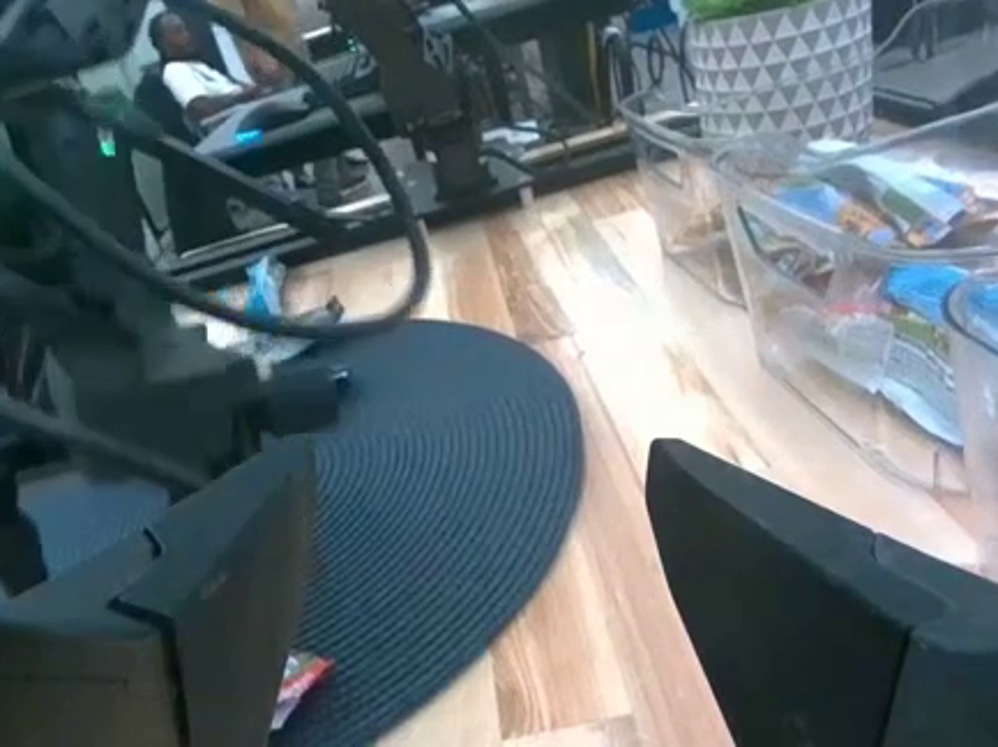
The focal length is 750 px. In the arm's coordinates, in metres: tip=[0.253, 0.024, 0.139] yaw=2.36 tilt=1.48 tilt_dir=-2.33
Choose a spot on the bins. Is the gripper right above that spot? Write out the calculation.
Bins: pixel (920, 284)
Going straight down, the gripper lands: below the picture
Offset right in the picture: about 0.197 m
Offset up in the picture: about 0.226 m
Picture right, in the arm's axes = (cos(yaw), sin(yaw)) = (cos(2.36), sin(2.36)) = (-0.710, 0.704)
Picture up, in the arm's axes = (-sin(yaw), cos(yaw)) = (-0.704, -0.710)
Move = offset right * picture right + offset up * picture up = 0.197 * (-0.710, 0.704) + 0.226 * (-0.704, -0.710) = (-0.299, -0.022) m
Goal = tip + move = (0.253, 0.024) + (-0.299, -0.022) = (-0.046, 0.002) m
Distance to move = sqrt((-0.299)^2 + (-0.022)^2) = 0.300 m
Lined up (within 0.02 m)? 0.300 >= 0.02, so no
